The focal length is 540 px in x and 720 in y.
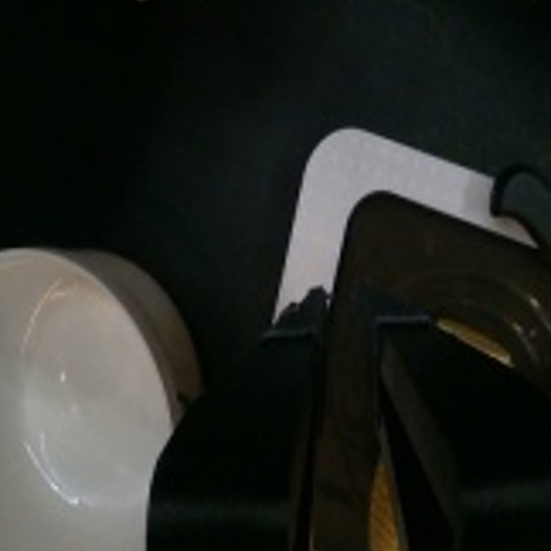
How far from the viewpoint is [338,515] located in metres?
0.21

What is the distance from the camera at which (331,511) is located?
21.6 cm

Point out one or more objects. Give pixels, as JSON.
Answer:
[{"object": "white bowl", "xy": [32, 443]}]

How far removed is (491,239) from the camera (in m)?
0.20

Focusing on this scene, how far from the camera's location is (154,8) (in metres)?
0.24
